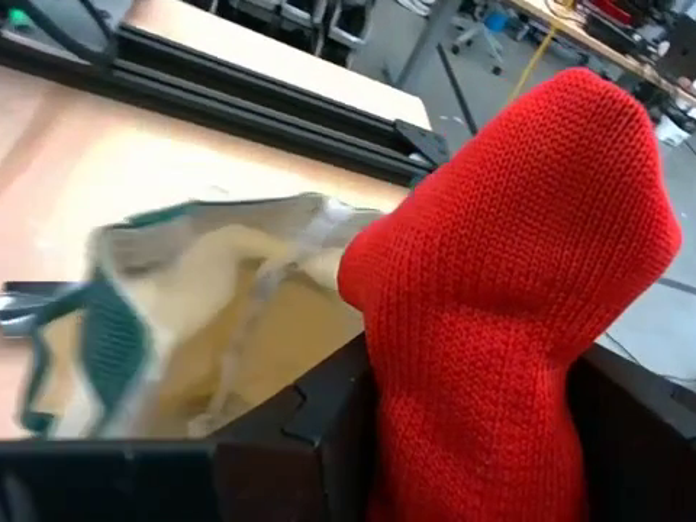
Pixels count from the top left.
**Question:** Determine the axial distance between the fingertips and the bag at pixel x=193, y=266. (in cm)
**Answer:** About 2.1 centimeters

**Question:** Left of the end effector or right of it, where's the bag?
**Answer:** Left

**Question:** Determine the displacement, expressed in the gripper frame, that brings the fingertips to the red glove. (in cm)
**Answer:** Right 0.2 centimeters, up 2.8 centimeters, back 2.6 centimeters

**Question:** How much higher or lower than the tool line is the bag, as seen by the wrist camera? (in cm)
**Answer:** Up 1.1 centimeters

